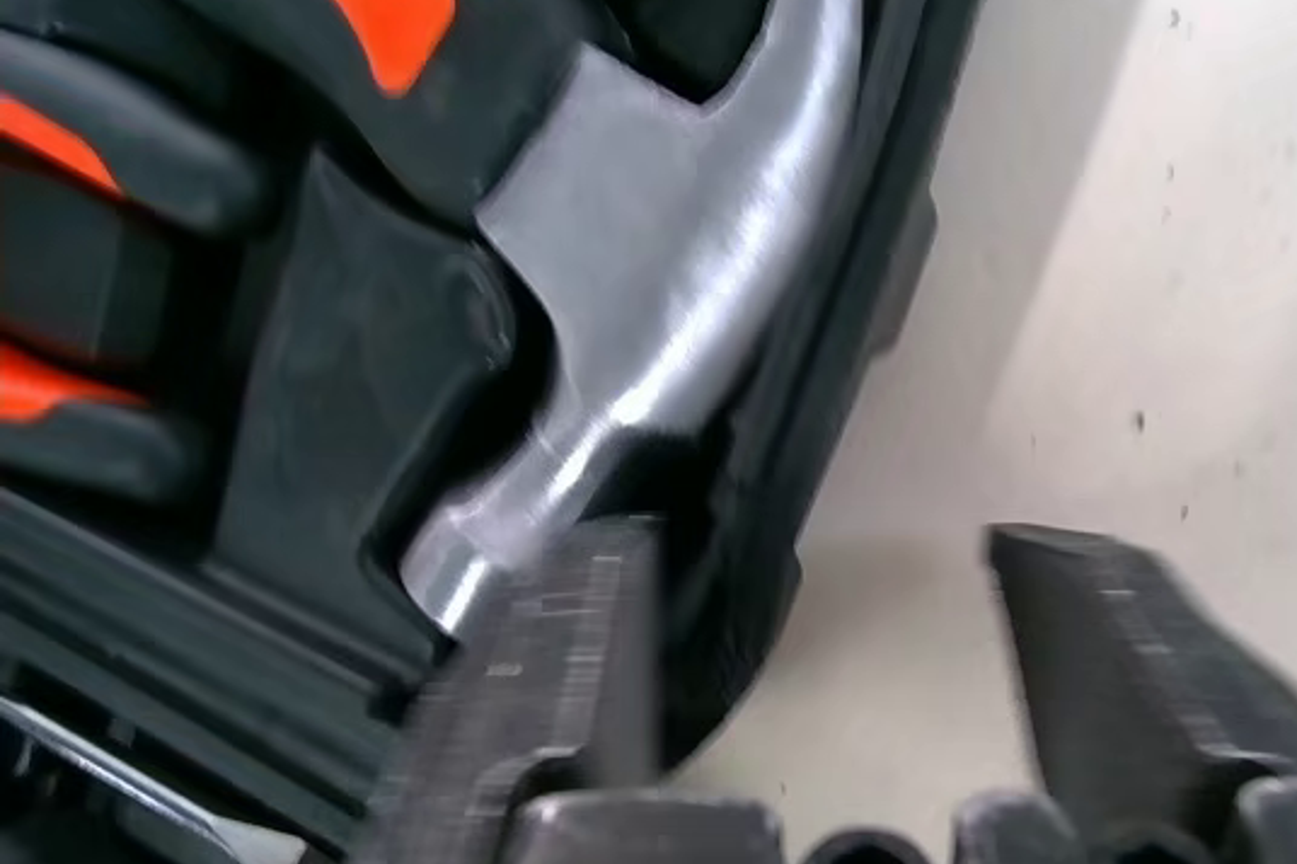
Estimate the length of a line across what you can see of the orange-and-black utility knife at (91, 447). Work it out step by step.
Actual span ≈ 1.3 cm
Opposite edges: (82, 487), (106, 389)
Apparent span = √((106 − 82)² + (487 − 389)²) = 101 px
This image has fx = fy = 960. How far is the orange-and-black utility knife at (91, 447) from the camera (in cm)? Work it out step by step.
Depth = focal length × actual span / apparent span = 960 × 1.3 / 101 = 12.4 cm
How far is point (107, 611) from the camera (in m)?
0.127
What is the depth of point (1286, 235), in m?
0.104
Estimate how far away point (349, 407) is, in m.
0.116
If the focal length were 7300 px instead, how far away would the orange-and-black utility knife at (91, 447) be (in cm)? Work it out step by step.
Depth = focal length × actual span / apparent span = 7300 × 1.3 / 101 = 94.0 cm
